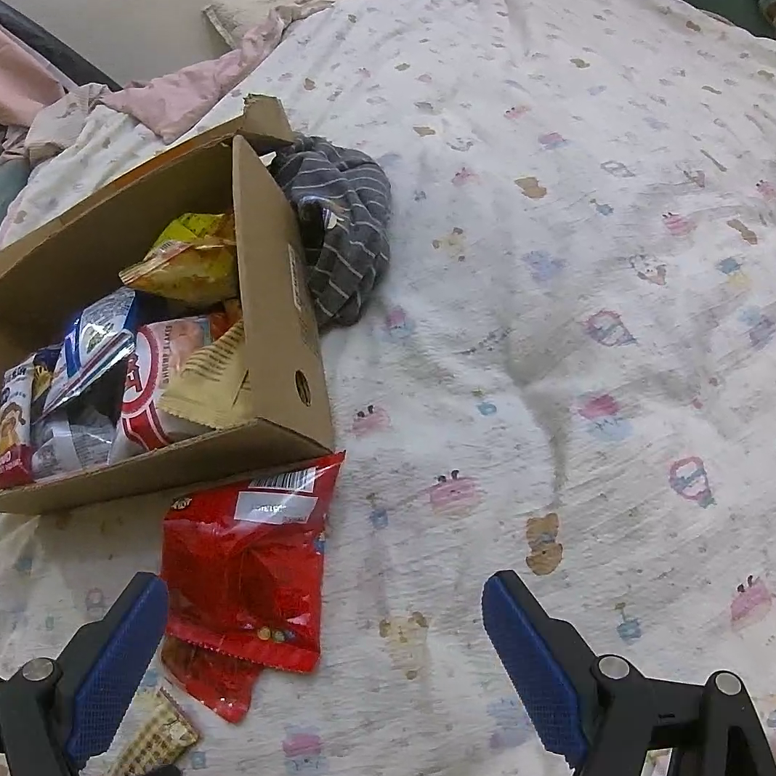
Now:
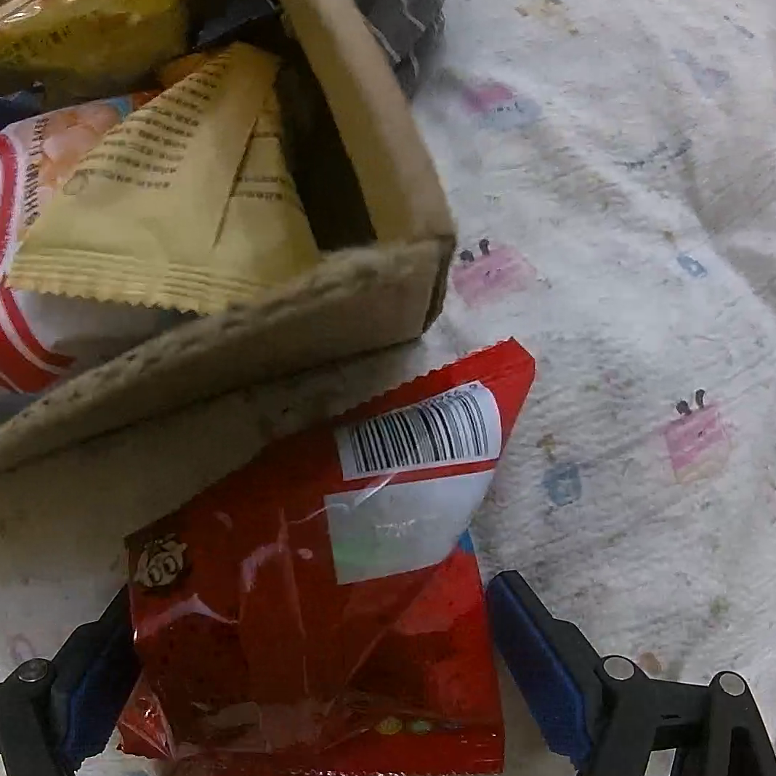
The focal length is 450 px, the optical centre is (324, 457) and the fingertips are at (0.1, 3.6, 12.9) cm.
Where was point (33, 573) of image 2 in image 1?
[118, 553]
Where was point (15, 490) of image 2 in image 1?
[117, 507]
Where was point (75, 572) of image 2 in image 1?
[149, 551]
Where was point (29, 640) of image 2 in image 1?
[102, 591]
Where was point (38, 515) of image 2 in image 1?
[130, 521]
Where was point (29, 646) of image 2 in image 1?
[100, 594]
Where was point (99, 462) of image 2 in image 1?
[171, 497]
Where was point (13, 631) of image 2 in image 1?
[92, 586]
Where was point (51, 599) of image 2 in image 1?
[127, 567]
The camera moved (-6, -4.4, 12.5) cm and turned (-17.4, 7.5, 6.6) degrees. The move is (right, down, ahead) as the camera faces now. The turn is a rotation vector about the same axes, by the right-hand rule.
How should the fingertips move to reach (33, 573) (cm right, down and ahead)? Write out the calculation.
In image 1: (118, 553)
Lens distortion: significant, but it mostly cancels in the depth
Without the rotation = (118, 553) rotated by (17.4, -7.5, -6.6) degrees = (54, 444)
Shift in y = 444 − 573 = -129 px
Pixels from centre = 444 − 457 = -13 px
Depth = (focal length × move down − pixels from centre × move ahead) / shift = (450 × (-4.4) − (-13) × 12.5) / (-129) = (-1980 − (-162.5)) / (-129) = -1817.5 / (-129) = 14.1 cm
Right of the camera ≈ -11.1 cm
Down from the camera ≈ 4.4 cm
Offset = (right, down, depth) − fingertips = (-11.1, 4.4, 14.1) − (0.1, 3.6, 12.9) = (-11.2, 0.8, 1.2) cm
Between the fingers? no
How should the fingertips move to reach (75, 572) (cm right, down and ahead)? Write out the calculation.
In image 1: (149, 551)
Lens distortion: significant, but it mostly cancels in the depth
Without the rotation = (149, 551) rotated by (17.4, -7.5, -6.6) degrees = (87, 438)
Shift in y = 438 − 572 = -134 px
Pixels from centre = 438 − 457 = -19 px
Depth = (focal length × move down − pixels from centre × move ahead) / shift = (450 × (-4.4) − (-19) × 12.5) / (-134) = (-1980 − (-237.5)) / (-134) = -1742.5 / (-134) = 13.0 cm
Right of the camera ≈ -8.3 cm
Down from the camera ≈ 3.9 cm
Offset = (right, down, depth) − fingertips = (-8.3, 3.9, 13.0) − (0.1, 3.6, 12.9) = (-8.4, 0.3, 0.1) cm
Between the fingers? no
